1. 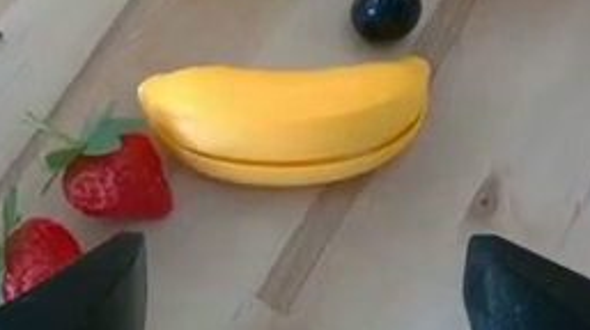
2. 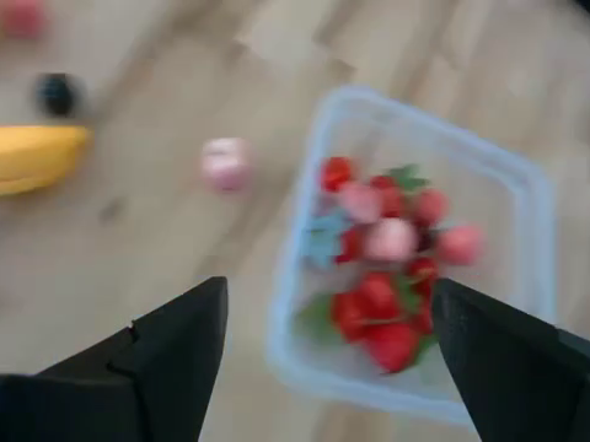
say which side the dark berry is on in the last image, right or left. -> left
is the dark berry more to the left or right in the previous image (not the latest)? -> right
